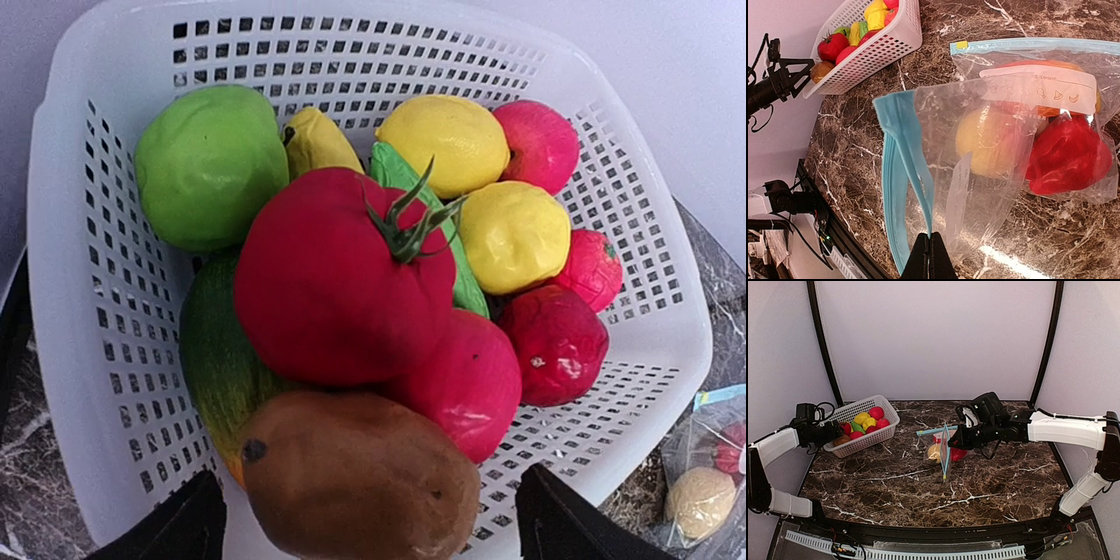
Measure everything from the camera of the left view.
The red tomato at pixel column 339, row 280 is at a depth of 11 cm.
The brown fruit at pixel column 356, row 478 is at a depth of 9 cm.
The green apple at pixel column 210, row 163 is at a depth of 14 cm.
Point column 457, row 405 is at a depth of 15 cm.
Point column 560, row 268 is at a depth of 22 cm.
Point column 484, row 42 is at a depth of 22 cm.
